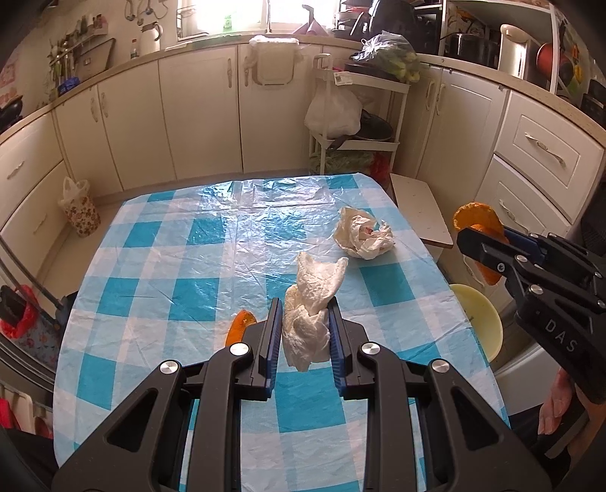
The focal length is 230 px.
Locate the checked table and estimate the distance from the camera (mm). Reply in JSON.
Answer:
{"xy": [158, 265], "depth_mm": 260}

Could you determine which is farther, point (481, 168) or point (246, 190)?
point (481, 168)

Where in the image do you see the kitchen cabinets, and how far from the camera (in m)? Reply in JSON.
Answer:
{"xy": [200, 112], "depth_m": 0.871}

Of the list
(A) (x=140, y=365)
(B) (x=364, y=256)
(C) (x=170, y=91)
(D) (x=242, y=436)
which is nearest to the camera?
(D) (x=242, y=436)

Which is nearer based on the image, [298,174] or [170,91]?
[170,91]

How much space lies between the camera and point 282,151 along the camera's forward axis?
108.4 cm

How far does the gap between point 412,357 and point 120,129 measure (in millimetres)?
1370

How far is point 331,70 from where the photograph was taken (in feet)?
2.065

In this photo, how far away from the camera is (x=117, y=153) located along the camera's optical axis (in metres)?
0.876

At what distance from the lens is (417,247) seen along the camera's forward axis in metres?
0.301

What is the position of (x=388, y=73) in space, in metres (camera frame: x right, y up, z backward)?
(0.325, 0.644, -0.653)

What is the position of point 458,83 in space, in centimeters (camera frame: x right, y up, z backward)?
(54.3, 56.3, -51.5)

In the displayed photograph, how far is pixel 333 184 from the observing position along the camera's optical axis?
1.311ft

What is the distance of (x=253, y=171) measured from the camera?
114.4cm

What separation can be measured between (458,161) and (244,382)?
87.9 centimetres

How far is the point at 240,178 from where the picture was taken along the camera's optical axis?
3.809ft

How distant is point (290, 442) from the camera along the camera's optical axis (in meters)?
0.138

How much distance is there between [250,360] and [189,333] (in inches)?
6.53

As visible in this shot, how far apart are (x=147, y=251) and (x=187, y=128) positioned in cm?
90.8
